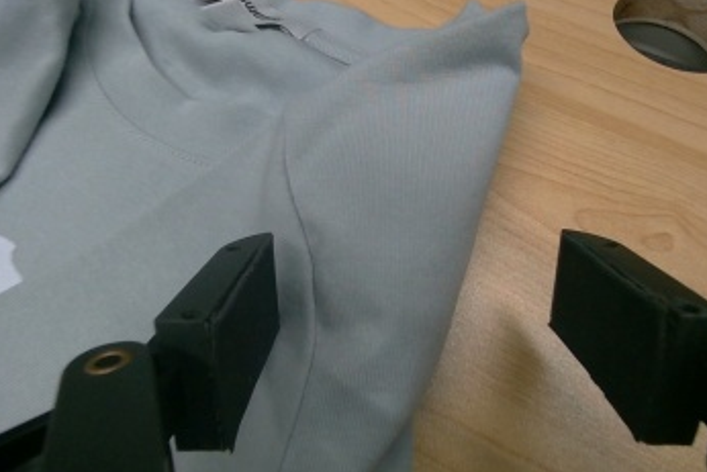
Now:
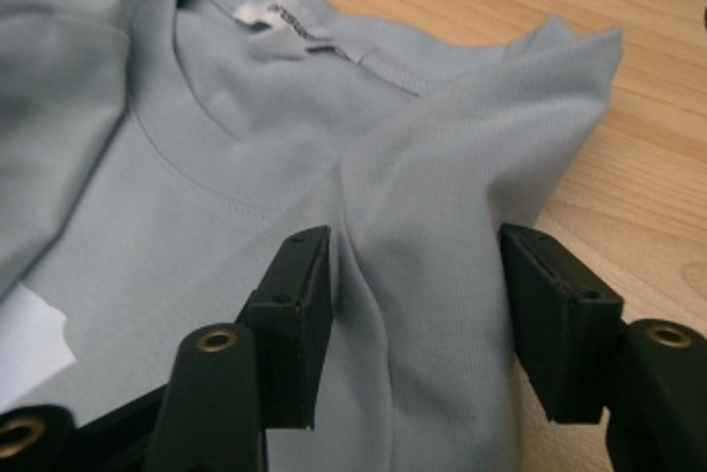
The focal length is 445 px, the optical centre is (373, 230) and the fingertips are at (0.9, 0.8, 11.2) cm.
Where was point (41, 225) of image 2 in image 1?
out of view
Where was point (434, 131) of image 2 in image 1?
[371, 93]
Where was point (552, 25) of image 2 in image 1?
[471, 6]
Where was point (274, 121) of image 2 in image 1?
[223, 83]
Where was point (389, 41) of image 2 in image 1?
[332, 23]
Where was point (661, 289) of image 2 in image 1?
[555, 229]
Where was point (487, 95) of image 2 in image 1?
[415, 61]
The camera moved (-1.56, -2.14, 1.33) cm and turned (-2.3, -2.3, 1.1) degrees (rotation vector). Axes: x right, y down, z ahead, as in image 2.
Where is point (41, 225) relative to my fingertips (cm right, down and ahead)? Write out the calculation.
Same point in image 1: out of view, so can't triangulate
Depth by eye: about 12.2 cm
Right of the camera = (x - centre x) * depth / focal length = (41 - 373) * 12.2 / 445 = -9.1 cm
Down from the camera = (y - centre y) * depth / focal length = (225 - 230) * 12.2 / 445 = -0.1 cm
From the fingertips = (right, down, depth) - fingertips = (-9.1, -0.1, 12.2) - (0.9, 0.8, 11.2) = (-10.0, -0.9, 1.0) cm
Between the fingers? no
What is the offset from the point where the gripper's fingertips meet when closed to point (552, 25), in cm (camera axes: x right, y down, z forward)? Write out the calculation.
Same point in image 1: (471, 6)
Lens distortion: small
With the camera's turn undone = (471, 6) rotated by (2.3, 2.3, -1.1) degrees = (488, -21)
Disparity in x = 488 - 552 = -64 px
Pixels from centre = 488 - 373 = 115 px
Depth = (focal length * move right - pixels from centre * move ahead) / disparity = (445 * (-1.56) - 115 * 1.33) / (-64) = (-694.2 - 152.95) / (-64) = -847.15 / (-64) = 13.2 cm
Right of the camera = (x - centre x) * depth / focal length = (552 - 373) * 13.2 / 445 = 5.3 cm
Down from the camera = (y - centre y) * depth / focal length = (25 - 230) * 13.2 / 445 = -6.1 cm
From the fingertips = (right, down, depth) - fingertips = (5.3, -6.1, 13.2) - (0.9, 0.8, 11.2) = (4.4, -6.9, 2.0) cm
Between the fingers? no
